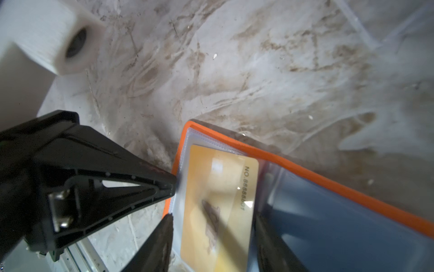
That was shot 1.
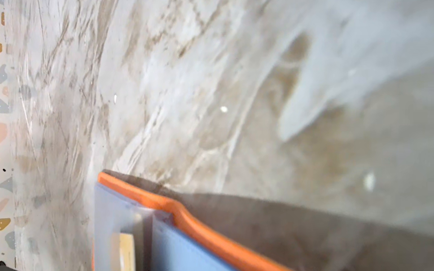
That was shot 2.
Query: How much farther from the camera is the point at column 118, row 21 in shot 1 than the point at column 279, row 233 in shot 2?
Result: 9.2 centimetres
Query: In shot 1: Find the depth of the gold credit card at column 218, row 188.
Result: roughly 9.9 centimetres
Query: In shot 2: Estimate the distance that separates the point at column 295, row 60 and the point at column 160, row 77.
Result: roughly 5.5 centimetres
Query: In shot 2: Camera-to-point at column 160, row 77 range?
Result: roughly 11.6 centimetres
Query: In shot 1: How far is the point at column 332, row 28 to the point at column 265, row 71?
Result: roughly 3.7 centimetres
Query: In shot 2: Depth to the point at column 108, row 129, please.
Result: roughly 15.2 centimetres
